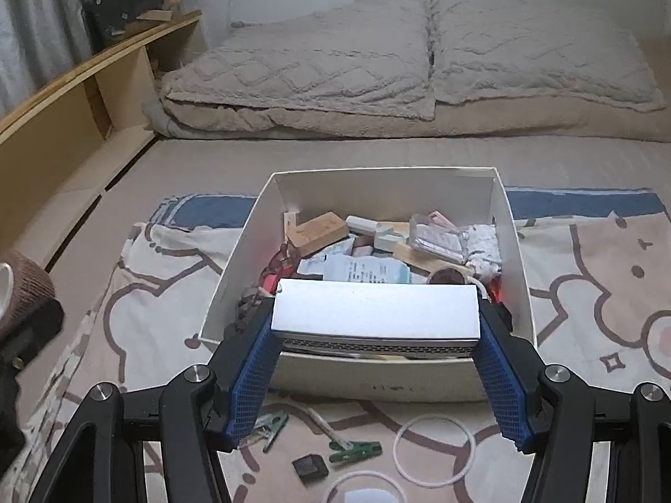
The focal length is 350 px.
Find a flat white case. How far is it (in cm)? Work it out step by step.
Pixel: (374, 313)
Edges: (375, 354), (377, 283)
Apparent span = √((377 − 375)² + (354 − 283)²) = 71 px
Actual span ≈ 2.2 cm
Distance from the camera = focal length × actual span ÷ apparent span = 350 × 2.2 ÷ 71 = 10.8 cm
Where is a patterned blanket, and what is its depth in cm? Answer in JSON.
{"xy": [657, 279], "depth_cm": 38.3}
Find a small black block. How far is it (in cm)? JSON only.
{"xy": [310, 468], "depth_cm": 25.3}
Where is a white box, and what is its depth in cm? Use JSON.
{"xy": [374, 370], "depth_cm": 26.4}
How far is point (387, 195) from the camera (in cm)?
47.2
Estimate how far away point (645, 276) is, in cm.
39.3
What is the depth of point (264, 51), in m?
0.800
